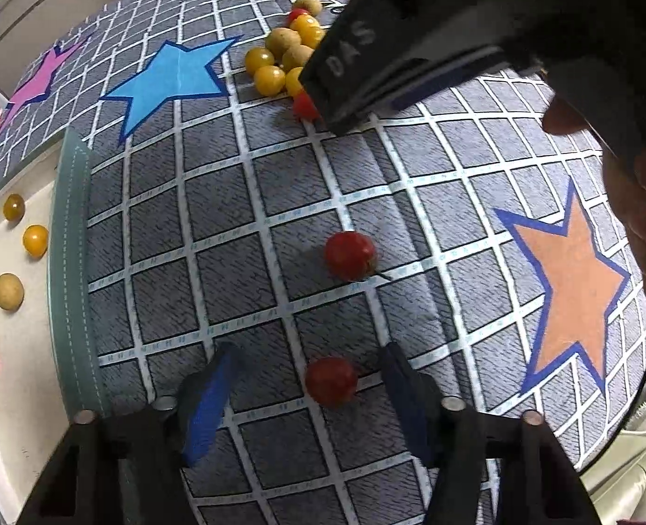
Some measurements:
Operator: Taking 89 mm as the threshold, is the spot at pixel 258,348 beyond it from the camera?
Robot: yes
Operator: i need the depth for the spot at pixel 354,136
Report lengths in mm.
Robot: 155 mm
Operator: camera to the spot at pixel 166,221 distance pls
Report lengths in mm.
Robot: 138 mm
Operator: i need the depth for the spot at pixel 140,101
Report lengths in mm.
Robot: 164 mm
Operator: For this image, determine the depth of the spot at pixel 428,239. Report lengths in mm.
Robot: 139 mm
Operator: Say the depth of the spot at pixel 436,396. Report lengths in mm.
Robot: 81 mm
